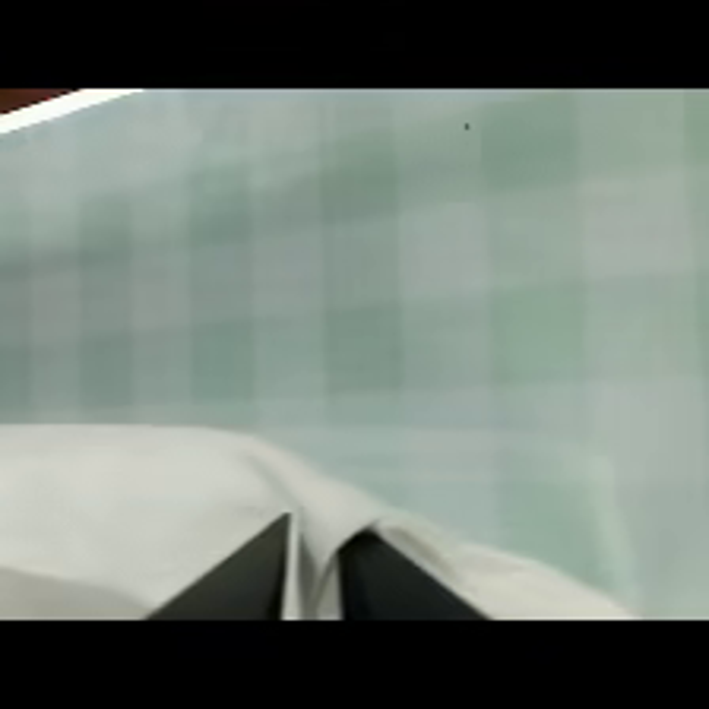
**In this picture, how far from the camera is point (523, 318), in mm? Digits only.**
311

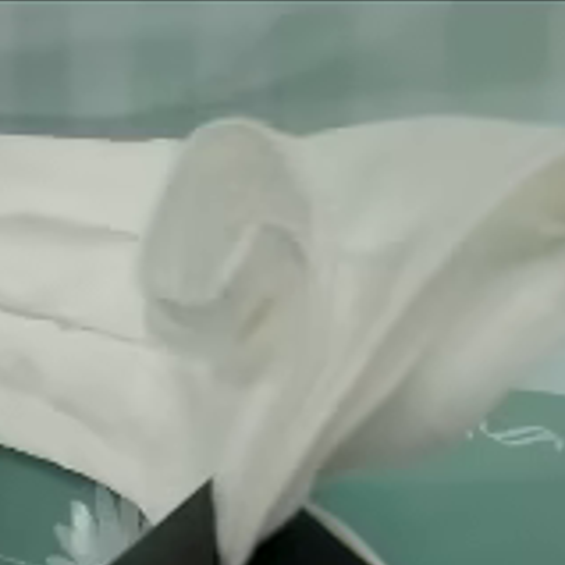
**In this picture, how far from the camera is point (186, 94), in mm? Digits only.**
394

